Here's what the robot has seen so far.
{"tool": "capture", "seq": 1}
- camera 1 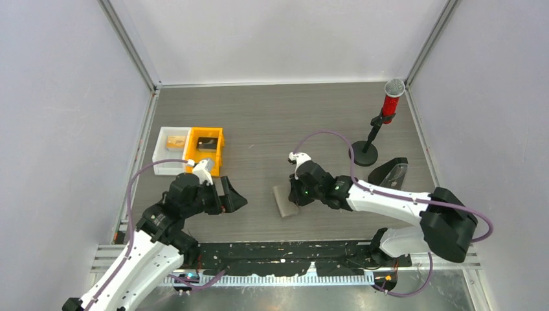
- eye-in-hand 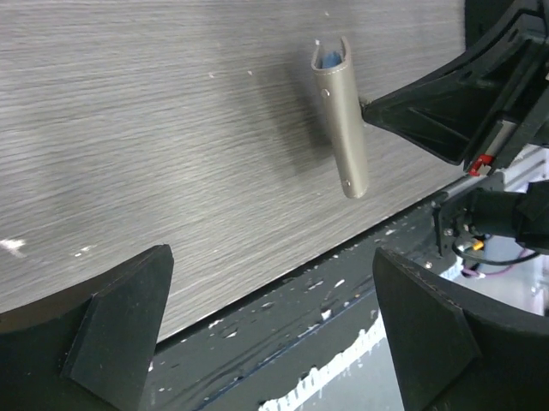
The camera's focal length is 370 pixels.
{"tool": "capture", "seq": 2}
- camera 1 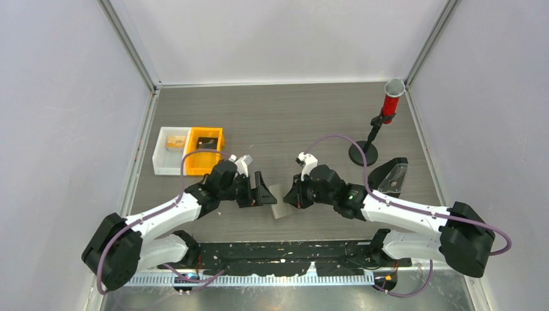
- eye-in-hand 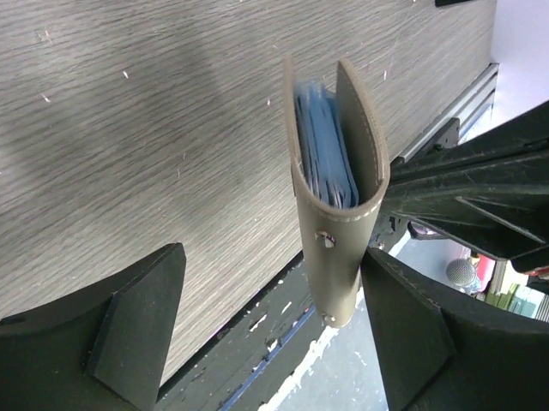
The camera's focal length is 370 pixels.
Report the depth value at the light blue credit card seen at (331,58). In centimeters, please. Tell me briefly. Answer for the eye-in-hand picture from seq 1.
Roughly 26.0 centimetres.

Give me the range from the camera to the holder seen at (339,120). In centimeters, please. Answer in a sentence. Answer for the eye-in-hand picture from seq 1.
It's roughly 25.5 centimetres from the lens.

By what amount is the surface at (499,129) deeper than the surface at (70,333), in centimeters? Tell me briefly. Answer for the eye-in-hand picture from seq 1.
Looks like 15.2 centimetres.

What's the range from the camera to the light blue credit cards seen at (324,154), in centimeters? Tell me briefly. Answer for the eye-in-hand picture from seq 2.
Roughly 11.9 centimetres from the viewpoint.

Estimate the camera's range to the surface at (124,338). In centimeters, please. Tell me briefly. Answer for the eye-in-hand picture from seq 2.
Close to 9.1 centimetres.

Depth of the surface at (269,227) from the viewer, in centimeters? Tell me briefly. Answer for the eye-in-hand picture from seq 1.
Looks like 31.5 centimetres.

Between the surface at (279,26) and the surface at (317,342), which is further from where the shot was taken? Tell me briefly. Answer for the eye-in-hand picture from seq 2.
The surface at (317,342), I'd say.

